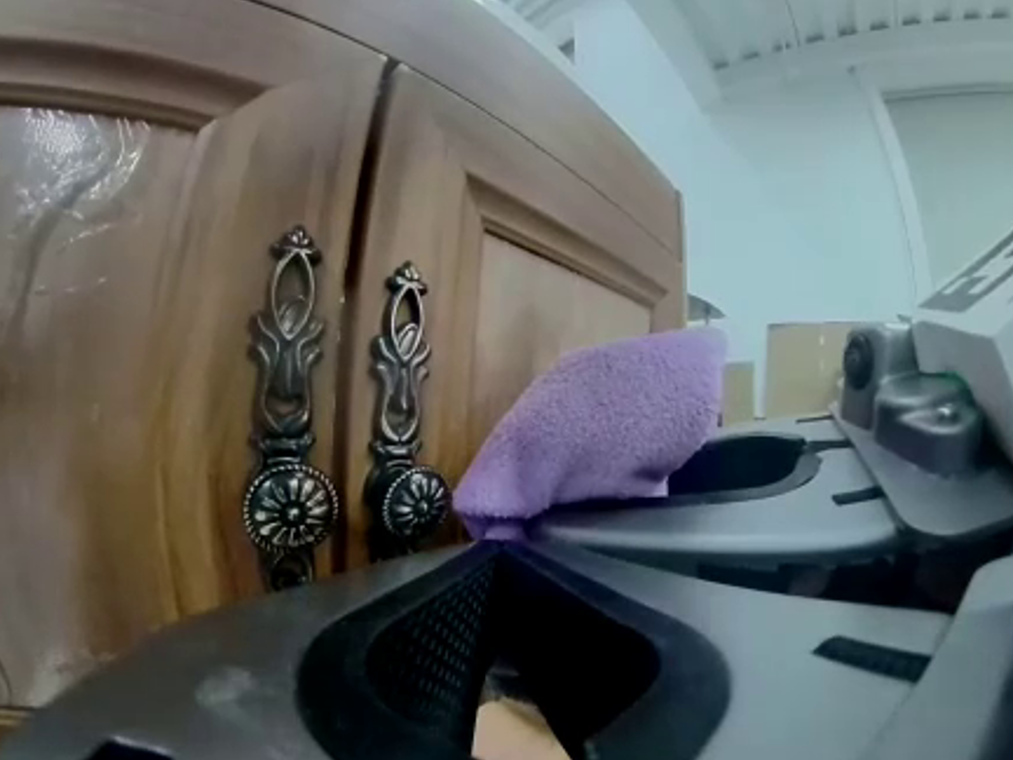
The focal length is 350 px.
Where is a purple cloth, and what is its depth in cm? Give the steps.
Position in the image: (603, 428)
Edge pixels: (570, 355), (611, 495)
Size in the image = √((611 - 570)² + (495 - 355)²) = 146 px
Actual size ≈ 4.4 cm
Depth = focal length × actual size / size in the image = 350 × 4.4 / 146 = 10.5 cm
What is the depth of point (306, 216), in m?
0.092
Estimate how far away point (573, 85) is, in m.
0.181
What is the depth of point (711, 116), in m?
1.923
